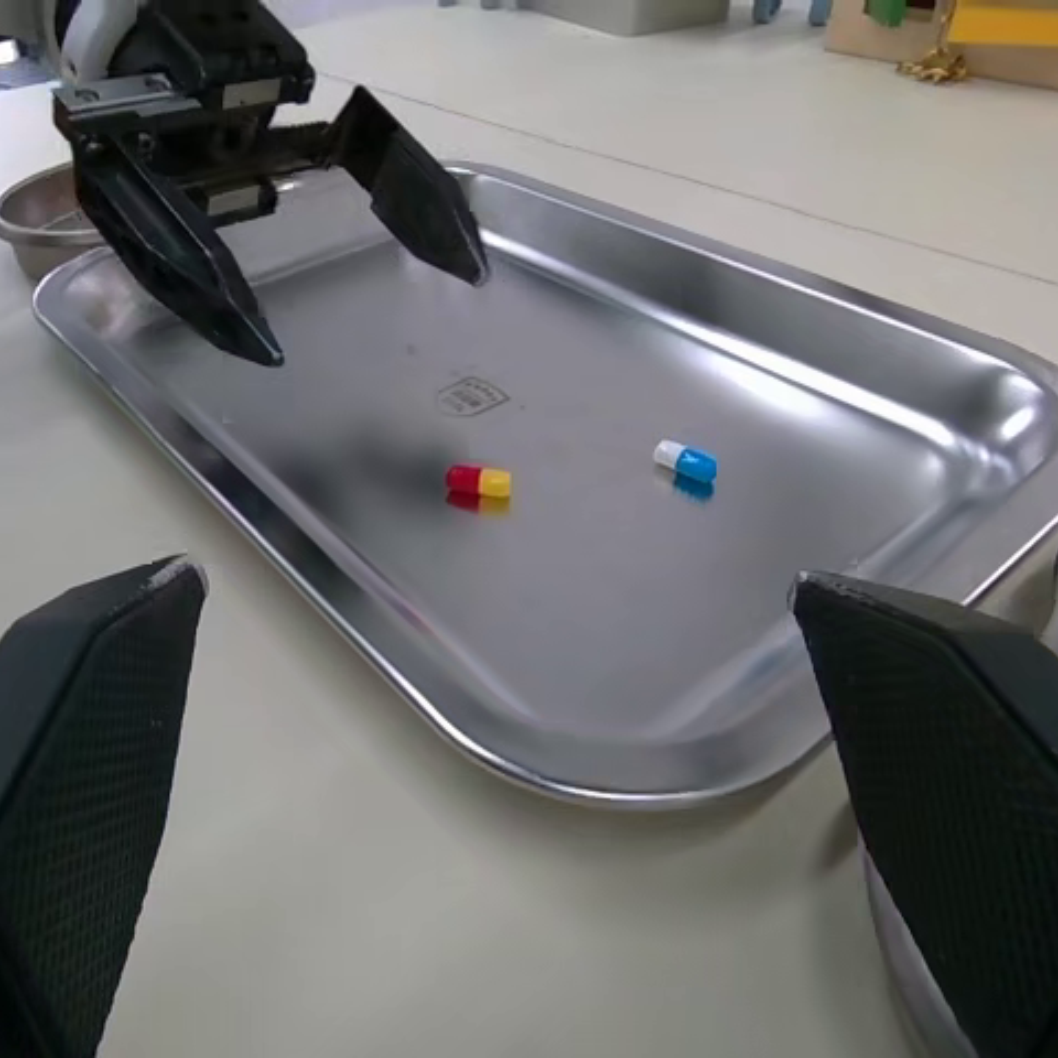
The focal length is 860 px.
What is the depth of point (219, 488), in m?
0.213
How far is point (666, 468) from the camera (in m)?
0.249
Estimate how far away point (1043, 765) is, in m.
0.062
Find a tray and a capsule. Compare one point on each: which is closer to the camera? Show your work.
Tray: at (594, 633), depth ≈ 20.1 cm
Capsule: at (486, 483), depth ≈ 23.7 cm
Compare the depths: 20.1 < 23.7
Answer: tray
